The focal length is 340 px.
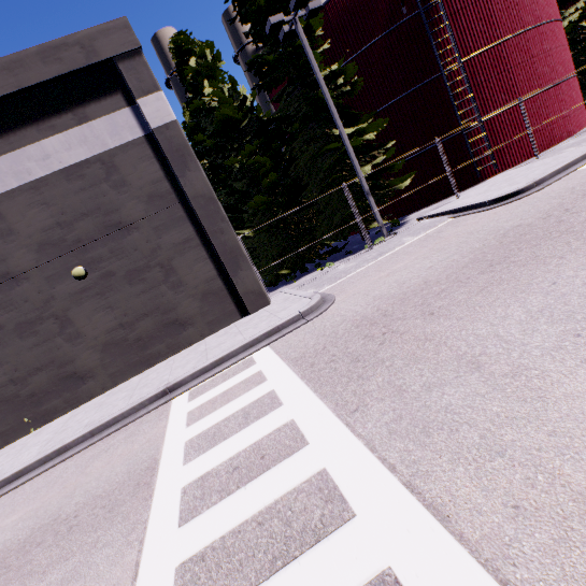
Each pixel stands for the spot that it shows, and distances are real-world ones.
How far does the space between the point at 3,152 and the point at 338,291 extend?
11838mm

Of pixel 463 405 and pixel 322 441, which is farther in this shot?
pixel 322 441

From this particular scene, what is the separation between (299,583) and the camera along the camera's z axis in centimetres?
275

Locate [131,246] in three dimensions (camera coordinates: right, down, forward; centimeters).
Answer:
(-582, -163, 1246)

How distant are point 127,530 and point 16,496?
5250mm

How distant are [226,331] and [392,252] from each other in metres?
7.09

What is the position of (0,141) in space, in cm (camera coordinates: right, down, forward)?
(-947, -488, 1127)

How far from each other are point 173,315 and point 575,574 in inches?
496

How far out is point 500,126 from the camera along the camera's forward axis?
1875 centimetres

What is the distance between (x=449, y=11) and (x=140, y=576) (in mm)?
24173

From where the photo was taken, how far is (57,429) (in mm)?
10535

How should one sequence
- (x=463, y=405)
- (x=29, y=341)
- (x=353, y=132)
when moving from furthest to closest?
(x=353, y=132), (x=29, y=341), (x=463, y=405)

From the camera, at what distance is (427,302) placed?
23.4 ft

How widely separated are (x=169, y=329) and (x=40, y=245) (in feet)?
16.7

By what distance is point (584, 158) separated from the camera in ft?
41.6

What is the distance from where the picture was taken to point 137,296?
12.6m

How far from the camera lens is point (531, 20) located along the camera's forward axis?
60.8 feet

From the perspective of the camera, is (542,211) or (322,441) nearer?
(322,441)

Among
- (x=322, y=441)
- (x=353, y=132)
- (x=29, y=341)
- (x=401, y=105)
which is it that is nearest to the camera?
(x=322, y=441)

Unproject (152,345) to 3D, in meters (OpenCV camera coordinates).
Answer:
(-5.28, 2.01, 12.81)

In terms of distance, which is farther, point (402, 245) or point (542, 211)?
point (402, 245)

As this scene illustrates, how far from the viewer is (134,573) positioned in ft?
12.1

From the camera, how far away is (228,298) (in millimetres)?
13474
